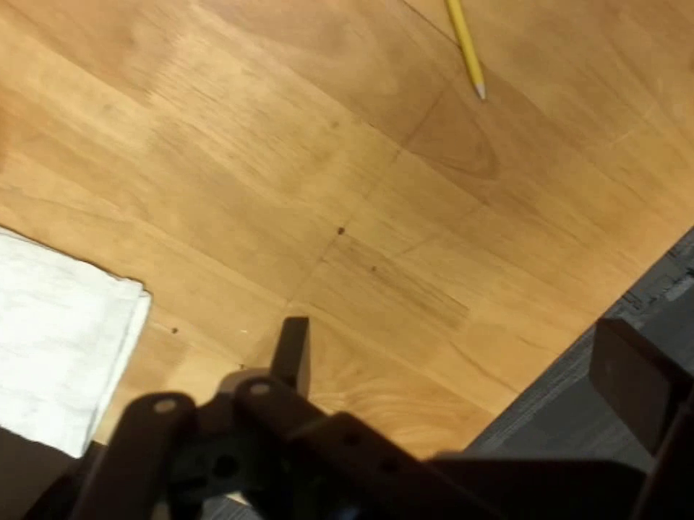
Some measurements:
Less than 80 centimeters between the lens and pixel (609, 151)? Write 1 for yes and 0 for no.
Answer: 1
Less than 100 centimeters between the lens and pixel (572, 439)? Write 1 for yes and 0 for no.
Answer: 0
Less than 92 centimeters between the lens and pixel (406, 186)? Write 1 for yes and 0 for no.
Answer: 1
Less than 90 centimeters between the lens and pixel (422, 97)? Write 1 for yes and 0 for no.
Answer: 1
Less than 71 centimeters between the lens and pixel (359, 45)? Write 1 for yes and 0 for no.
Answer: 1
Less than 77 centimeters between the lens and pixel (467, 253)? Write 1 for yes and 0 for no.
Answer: 1
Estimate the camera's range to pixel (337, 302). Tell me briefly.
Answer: The camera is 43.4 centimeters from pixel (337, 302).
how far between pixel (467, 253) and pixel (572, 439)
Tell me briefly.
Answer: About 154.2 centimeters apart.
